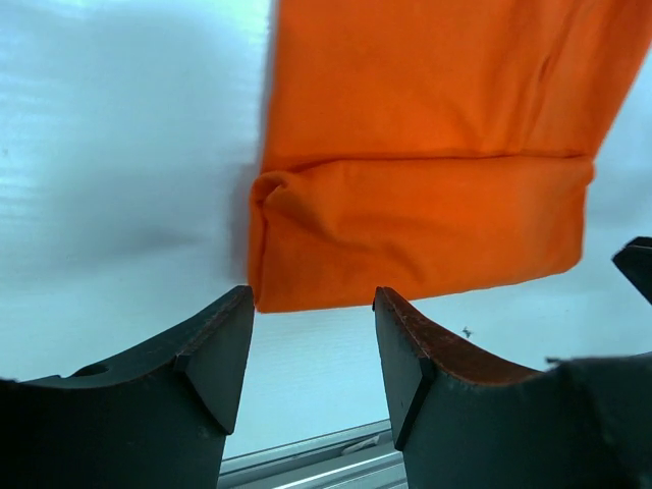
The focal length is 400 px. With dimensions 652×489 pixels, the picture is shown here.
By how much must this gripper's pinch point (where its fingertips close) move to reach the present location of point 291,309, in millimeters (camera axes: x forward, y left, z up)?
(36, 11, -11)

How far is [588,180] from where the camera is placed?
247 mm

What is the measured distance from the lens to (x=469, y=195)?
0.207 metres

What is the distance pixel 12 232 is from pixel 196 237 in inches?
2.50

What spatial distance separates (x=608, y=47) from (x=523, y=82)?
65mm

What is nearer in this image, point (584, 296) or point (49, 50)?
point (49, 50)

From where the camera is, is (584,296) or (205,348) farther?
(584,296)

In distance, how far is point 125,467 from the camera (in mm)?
64

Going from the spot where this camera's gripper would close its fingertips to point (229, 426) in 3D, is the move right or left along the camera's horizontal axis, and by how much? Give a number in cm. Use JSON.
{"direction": "left", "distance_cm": 2.4}

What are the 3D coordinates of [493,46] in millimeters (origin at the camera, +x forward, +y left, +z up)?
(184, -77, 95)

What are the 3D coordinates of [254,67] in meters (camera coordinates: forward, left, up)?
(0.151, 0.028, 0.070)

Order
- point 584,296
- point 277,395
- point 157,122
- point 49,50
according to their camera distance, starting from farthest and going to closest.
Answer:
point 584,296, point 277,395, point 157,122, point 49,50

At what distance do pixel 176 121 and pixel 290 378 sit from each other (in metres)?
0.152

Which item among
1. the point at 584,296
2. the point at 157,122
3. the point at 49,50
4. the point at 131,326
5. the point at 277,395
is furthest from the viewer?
the point at 584,296

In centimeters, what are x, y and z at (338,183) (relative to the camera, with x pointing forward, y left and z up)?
(17.1, -0.4, 2.8)

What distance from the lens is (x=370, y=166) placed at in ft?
0.584

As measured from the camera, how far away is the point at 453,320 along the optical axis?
273 millimetres

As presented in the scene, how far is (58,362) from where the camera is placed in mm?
168

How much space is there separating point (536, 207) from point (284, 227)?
0.503 feet

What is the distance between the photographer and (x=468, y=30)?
176mm

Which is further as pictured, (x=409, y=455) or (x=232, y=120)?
(x=232, y=120)

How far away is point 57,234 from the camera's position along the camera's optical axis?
0.147m

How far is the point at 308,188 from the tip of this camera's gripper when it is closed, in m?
0.043

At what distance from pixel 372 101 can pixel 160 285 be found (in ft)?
0.400

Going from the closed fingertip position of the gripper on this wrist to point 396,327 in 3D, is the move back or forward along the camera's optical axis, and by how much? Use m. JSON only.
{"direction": "back", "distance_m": 0.040}

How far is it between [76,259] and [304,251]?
0.090 m

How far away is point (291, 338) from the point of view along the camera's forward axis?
0.218 metres
